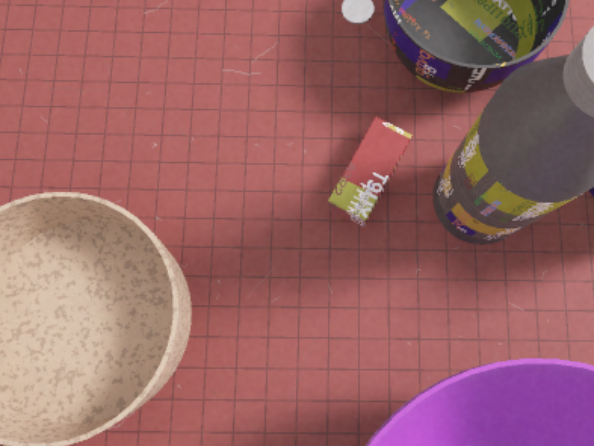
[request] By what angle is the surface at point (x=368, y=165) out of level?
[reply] 0°
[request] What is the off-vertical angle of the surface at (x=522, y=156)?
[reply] 26°
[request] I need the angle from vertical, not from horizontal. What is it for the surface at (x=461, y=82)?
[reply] 8°
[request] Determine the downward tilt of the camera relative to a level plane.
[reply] 77°
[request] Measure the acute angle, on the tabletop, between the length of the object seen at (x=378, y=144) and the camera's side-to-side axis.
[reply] 61°
